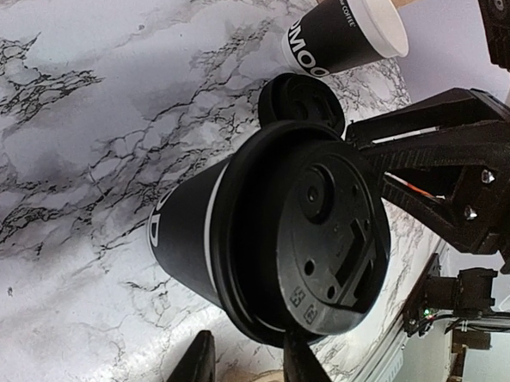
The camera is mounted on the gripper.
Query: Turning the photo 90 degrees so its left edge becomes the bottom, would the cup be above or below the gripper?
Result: Above.
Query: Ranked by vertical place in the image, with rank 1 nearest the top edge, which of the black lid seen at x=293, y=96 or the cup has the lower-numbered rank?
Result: The cup.
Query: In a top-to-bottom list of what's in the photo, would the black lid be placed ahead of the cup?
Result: No.
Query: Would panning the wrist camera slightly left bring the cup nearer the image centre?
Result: No.
